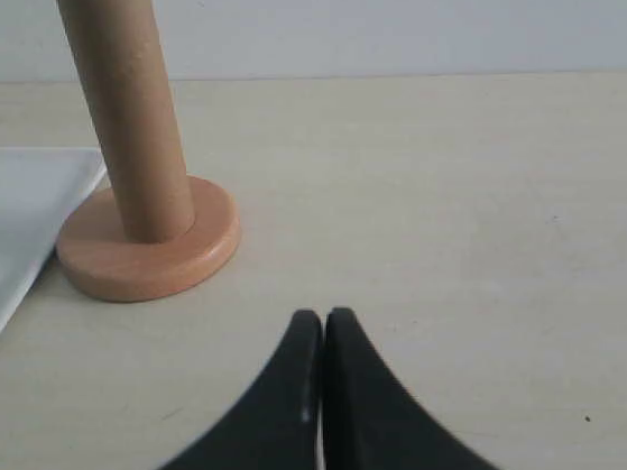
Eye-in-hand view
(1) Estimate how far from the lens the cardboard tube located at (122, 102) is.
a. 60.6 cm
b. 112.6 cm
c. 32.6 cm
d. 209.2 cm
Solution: c.
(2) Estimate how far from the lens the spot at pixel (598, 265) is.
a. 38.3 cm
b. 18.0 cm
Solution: a.
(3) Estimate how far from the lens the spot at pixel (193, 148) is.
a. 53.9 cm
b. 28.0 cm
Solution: a.
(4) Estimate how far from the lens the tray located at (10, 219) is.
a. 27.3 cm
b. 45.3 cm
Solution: b.
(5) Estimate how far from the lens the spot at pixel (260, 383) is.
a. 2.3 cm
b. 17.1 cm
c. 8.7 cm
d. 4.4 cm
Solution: c.
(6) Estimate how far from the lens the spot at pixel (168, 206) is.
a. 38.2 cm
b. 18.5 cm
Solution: a.
